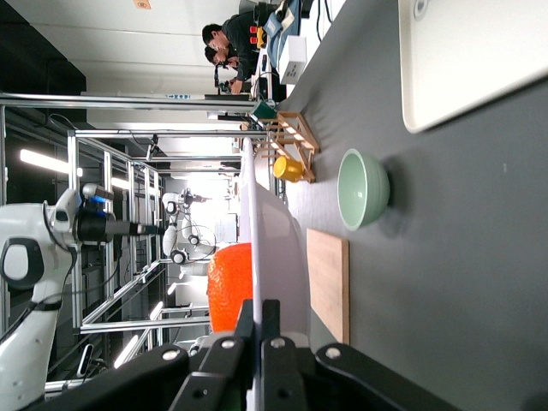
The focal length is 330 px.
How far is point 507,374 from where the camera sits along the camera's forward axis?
0.313m

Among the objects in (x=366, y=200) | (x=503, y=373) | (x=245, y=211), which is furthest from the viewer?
(x=366, y=200)

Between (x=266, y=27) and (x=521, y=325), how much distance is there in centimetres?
127.0

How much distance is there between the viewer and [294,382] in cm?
9.0

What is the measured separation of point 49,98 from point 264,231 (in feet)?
4.938

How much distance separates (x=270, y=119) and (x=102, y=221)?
2.077ft

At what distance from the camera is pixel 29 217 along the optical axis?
26.27 inches

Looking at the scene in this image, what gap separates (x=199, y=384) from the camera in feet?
0.295

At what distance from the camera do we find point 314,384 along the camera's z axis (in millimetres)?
108

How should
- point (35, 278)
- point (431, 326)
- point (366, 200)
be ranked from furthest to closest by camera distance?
1. point (35, 278)
2. point (366, 200)
3. point (431, 326)

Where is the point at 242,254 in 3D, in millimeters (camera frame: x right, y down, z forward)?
(-21, 30, 210)

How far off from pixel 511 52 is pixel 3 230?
0.853 metres

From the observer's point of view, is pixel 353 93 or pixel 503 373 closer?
pixel 503 373

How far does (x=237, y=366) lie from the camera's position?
10.5 cm

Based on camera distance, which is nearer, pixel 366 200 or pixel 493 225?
pixel 493 225

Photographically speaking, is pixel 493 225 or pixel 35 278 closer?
pixel 493 225

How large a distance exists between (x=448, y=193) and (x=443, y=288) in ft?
0.389

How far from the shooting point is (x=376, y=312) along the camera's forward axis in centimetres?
59.4

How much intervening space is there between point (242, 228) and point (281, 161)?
0.734 metres

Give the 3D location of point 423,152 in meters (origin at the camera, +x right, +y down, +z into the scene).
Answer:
(0.197, -0.073, 0.443)

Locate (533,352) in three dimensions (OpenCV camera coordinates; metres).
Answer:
(0.224, 0.127, 0.286)

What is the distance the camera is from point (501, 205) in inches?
12.51

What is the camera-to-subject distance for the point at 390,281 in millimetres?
541
